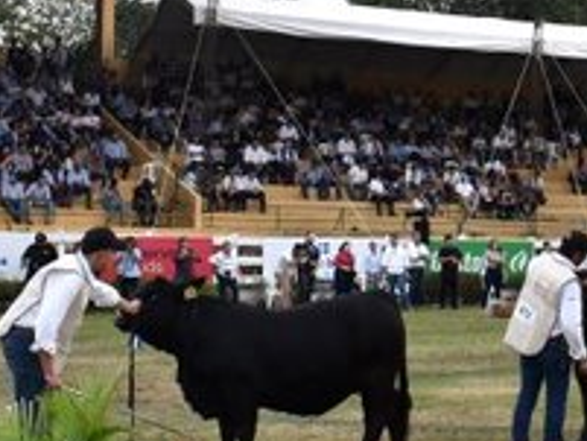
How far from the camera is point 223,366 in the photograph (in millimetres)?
11579

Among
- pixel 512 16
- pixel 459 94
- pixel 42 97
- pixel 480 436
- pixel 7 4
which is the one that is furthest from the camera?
pixel 7 4

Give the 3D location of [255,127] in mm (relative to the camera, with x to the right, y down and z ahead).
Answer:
(-939, -2368, 43103)

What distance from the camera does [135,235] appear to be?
110ft

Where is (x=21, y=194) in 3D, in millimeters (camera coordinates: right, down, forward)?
(-5529, -530, 35576)

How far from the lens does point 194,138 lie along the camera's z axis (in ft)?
137

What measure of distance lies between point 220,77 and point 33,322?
3518 centimetres

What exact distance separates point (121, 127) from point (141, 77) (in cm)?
389

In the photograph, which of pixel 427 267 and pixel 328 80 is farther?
pixel 328 80

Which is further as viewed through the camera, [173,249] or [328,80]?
[328,80]

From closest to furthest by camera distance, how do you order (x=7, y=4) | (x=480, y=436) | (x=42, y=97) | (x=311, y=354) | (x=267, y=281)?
(x=311, y=354) < (x=480, y=436) < (x=267, y=281) < (x=42, y=97) < (x=7, y=4)

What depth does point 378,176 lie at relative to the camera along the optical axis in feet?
138

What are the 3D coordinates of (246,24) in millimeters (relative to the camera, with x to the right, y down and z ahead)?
(-1067, -4586, 39929)

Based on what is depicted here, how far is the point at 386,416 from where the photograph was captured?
12.3 m

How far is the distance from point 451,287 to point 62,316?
2453cm

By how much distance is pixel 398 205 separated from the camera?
40993 mm

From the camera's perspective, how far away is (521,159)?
45.4 meters

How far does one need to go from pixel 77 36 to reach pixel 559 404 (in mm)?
70000

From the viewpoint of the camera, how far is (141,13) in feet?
250

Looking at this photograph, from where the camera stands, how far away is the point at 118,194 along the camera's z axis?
123ft

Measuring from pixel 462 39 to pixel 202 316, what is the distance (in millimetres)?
31158

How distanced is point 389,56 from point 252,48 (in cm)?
430

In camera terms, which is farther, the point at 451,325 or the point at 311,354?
the point at 451,325
